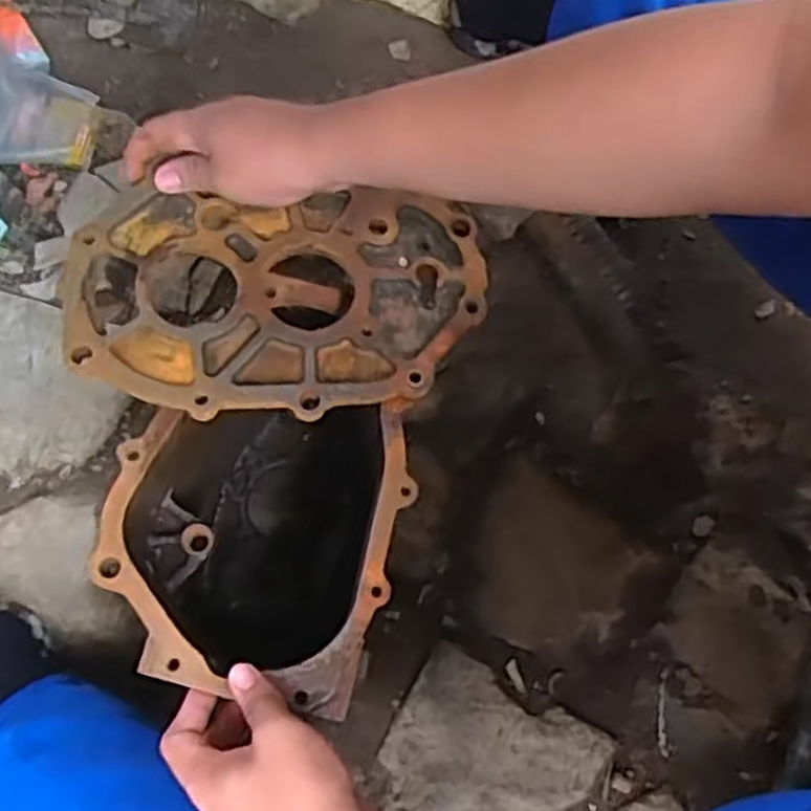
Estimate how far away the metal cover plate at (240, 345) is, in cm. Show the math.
Opposite edges: (60, 297), (487, 308)
Physical span ≈ 28.9 cm
Span in pixels = √((487 - 60)² + (308 - 297)²) = 427 px
Focal length ≈ 830 px
Depth = focal length × physical span / span in pixels = 830 × 28.9 / 427 = 56.2 cm
